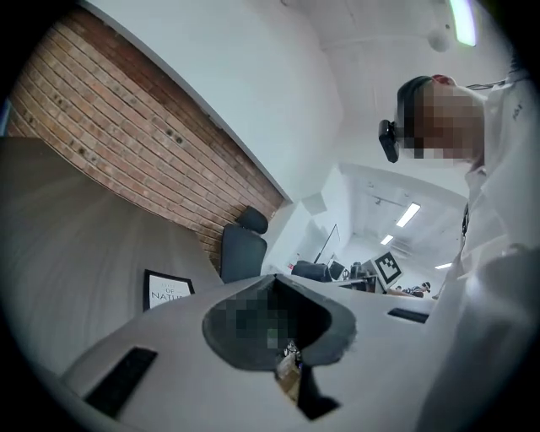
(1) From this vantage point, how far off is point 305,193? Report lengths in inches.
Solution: 50.2 inches
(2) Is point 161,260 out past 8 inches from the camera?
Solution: Yep
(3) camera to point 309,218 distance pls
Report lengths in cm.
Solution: 162.2 centimetres
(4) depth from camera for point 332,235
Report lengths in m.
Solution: 2.459 metres
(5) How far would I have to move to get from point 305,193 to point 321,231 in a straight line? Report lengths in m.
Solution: 1.201 metres
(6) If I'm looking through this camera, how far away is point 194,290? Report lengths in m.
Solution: 0.346 metres
